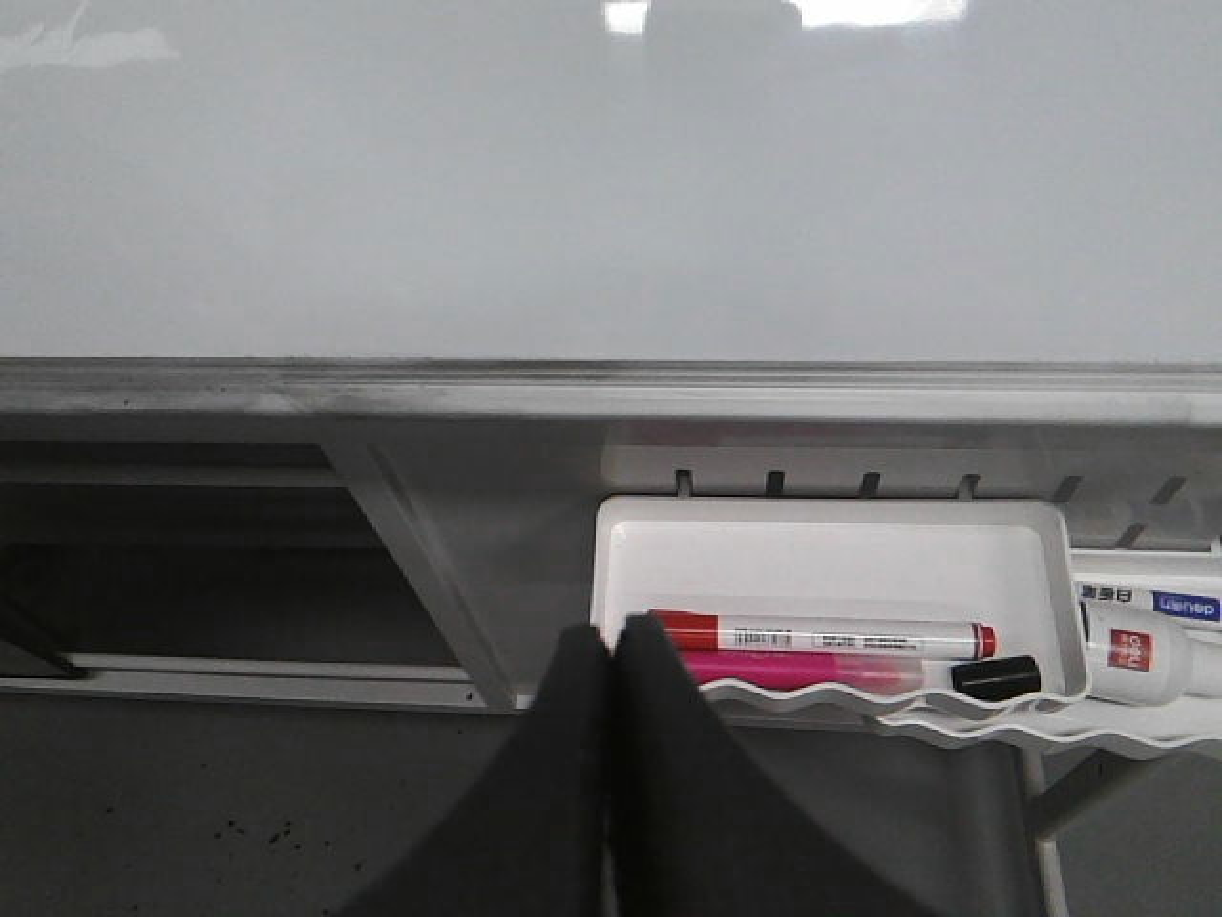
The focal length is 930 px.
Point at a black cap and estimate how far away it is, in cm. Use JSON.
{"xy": [995, 679], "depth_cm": 37.4}
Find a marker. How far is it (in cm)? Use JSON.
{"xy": [694, 631], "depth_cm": 39.6}
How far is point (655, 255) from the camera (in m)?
0.277
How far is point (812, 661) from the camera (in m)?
0.385
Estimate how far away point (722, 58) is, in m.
0.286
